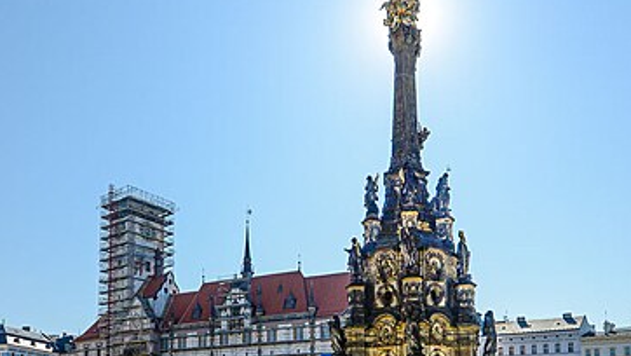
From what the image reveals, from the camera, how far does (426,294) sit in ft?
128

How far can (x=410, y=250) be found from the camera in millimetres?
39280

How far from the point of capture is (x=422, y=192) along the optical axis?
4215 centimetres

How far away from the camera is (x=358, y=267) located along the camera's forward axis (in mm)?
40630

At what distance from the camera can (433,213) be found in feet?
137

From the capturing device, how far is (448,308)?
39.1 meters

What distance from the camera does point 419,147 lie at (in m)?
43.2

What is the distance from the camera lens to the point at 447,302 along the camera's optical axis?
3945 cm

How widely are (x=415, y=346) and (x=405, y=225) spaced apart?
599 cm

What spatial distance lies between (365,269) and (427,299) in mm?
3307

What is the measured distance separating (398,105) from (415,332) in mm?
12056

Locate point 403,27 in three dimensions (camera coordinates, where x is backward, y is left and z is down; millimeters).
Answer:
(-44936, -4374, -7439)

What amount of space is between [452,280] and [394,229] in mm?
3484

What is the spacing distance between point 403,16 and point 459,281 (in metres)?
13.8

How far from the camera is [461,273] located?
40621mm

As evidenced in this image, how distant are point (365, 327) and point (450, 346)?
3.81 m

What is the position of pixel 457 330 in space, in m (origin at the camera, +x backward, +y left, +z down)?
(-38.50, -6.16, 6.61)

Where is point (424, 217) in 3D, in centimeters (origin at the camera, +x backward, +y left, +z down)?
(-4124, -502, 181)
